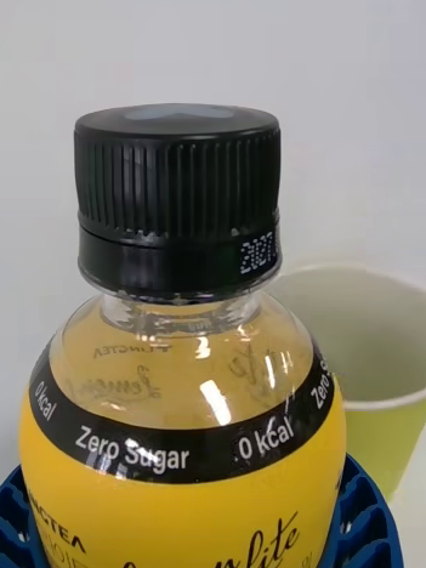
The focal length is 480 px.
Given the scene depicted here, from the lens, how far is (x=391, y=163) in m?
0.570

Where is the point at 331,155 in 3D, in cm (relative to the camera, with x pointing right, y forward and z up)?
(12.2, 50.2, 13.2)

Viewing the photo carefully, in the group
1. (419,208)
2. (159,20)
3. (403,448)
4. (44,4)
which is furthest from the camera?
(419,208)

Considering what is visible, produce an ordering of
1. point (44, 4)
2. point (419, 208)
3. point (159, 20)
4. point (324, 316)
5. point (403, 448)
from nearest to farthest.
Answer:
1. point (44, 4)
2. point (159, 20)
3. point (403, 448)
4. point (324, 316)
5. point (419, 208)

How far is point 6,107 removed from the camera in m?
0.298

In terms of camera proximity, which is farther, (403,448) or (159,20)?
(403,448)

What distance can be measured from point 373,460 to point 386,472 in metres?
0.033

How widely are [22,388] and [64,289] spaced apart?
97 millimetres

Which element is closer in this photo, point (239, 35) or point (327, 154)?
point (239, 35)

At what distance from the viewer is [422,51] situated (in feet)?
1.690

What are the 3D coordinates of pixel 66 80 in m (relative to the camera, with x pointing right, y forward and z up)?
(-0.097, 0.313, 0.134)

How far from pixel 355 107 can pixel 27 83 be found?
1.074 feet

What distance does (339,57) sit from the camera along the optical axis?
1.473 feet

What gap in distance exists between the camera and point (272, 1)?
38.1 centimetres

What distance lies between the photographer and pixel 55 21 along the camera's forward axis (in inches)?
11.56

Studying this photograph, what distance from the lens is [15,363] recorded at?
1.254 feet

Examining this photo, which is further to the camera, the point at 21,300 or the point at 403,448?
the point at 403,448

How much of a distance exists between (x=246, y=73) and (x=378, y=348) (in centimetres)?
32.3

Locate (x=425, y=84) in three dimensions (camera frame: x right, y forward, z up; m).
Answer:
(0.235, 0.543, 0.221)

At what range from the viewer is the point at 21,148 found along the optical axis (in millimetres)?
314

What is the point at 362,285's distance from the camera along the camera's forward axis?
52.6 cm

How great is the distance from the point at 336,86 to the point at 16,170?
1.017 ft

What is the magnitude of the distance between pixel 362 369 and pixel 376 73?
31.9cm
